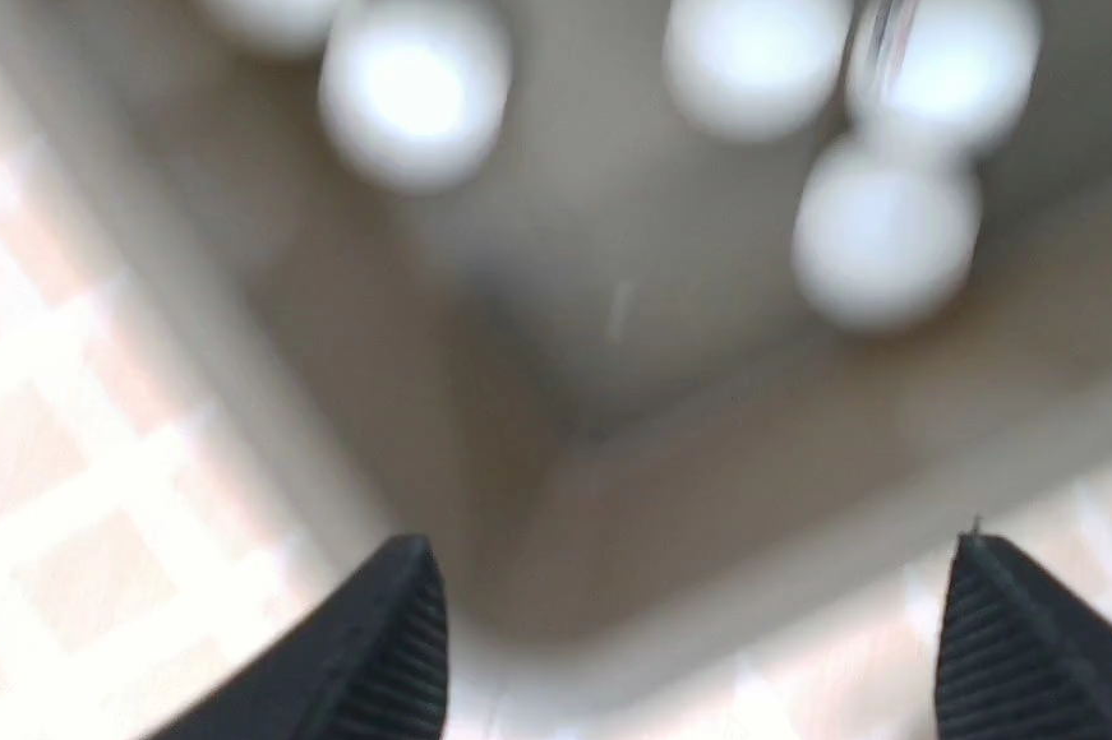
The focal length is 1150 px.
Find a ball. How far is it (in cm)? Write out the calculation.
Location: (758, 19)
Edges: (671, 10), (844, 47)
Apparent size = √((844 − 671)² + (47 − 10)²) = 177 px
Real size ≈ 3.9 cm
Distance from the camera = focal length × real size ÷ apparent size = 1150 × 3.9 ÷ 177 = 25.3 cm
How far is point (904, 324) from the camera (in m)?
0.257
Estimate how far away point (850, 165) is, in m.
0.255
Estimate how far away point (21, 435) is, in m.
0.280
